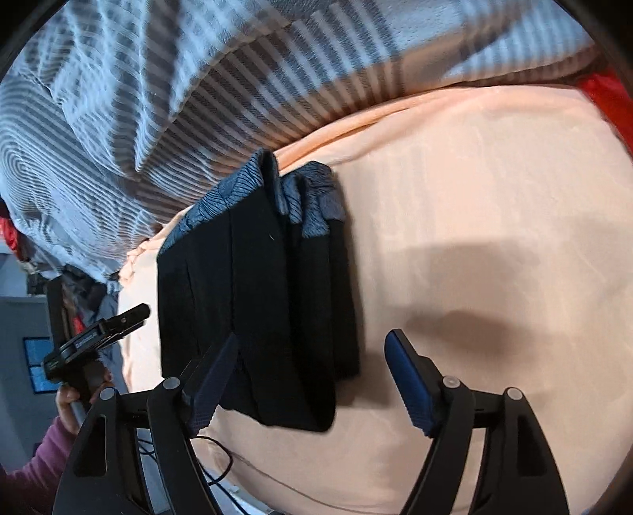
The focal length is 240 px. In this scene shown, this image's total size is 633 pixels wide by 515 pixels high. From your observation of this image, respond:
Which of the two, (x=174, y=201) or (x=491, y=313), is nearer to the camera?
(x=491, y=313)

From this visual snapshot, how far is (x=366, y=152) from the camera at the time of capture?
0.190 meters

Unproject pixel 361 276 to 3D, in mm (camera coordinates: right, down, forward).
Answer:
(36, 6, 181)

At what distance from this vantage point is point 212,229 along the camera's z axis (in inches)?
7.24

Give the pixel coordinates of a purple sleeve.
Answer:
[50, 455]

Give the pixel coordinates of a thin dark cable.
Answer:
(231, 460)

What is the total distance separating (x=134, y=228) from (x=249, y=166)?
1.037ft

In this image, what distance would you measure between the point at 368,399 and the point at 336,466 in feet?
0.255

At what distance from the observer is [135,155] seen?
0.200 meters

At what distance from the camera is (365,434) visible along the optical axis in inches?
6.16

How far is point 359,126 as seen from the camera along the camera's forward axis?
0.191 meters

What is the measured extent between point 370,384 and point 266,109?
236 mm

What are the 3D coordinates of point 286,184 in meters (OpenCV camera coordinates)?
(-0.019, -0.059, 0.166)

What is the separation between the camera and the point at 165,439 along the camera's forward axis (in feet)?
0.142

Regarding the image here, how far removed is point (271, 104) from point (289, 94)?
0.061ft

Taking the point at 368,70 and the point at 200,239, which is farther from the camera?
the point at 200,239

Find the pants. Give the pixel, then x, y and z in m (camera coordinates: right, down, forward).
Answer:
[257,297], at (-0.035, 0.019, 0.153)

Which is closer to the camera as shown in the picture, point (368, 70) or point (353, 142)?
point (368, 70)

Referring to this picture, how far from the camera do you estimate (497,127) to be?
127mm

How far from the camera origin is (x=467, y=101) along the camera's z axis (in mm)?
138
